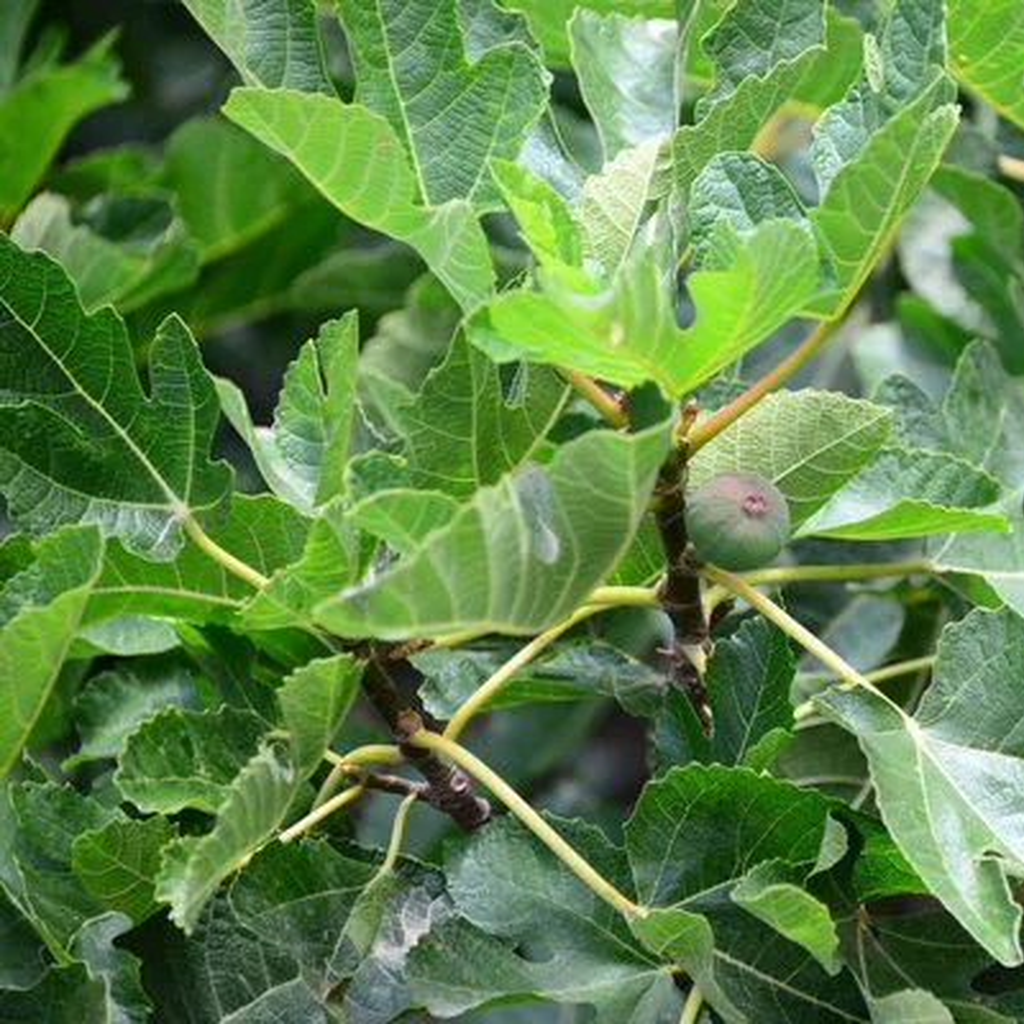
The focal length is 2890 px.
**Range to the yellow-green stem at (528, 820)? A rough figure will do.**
~1146 millimetres

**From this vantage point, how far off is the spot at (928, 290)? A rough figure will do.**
~1705 millimetres

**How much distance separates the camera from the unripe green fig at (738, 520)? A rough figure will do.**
~1106 millimetres

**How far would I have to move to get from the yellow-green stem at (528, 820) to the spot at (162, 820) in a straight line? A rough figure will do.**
~144 millimetres

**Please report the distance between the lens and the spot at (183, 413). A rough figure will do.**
~1153 millimetres

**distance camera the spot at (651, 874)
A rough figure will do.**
~1146 millimetres

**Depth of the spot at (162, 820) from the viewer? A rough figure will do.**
~1139 millimetres

